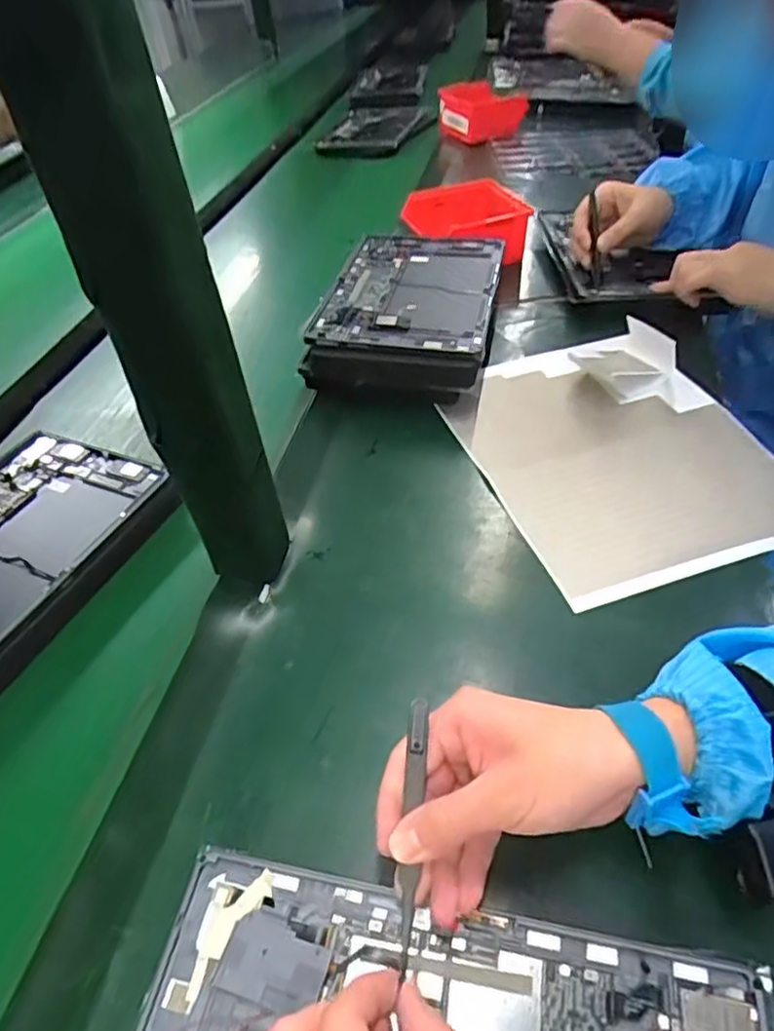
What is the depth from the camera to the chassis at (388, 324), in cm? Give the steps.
Edge pixels: (303, 333), (490, 332)
True span across the line of sight ≈ 19.7 cm
Span in pixels = √((490 - 303)² + (333 - 332)²) = 187 px
Focal length ≈ 630 px
Depth = focal length · true span / span in pixels = 630 · 19.7 / 187 = 66.4 cm
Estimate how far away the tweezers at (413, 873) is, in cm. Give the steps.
Edge pixels: (420, 699), (402, 980)
True span across the line of sight ≈ 12.9 cm
Span in pixels = √((420 - 402)² + (980 - 699)²) = 282 px
Depth = focal length · true span / span in pixels = 630 · 12.9 / 282 = 28.8 cm
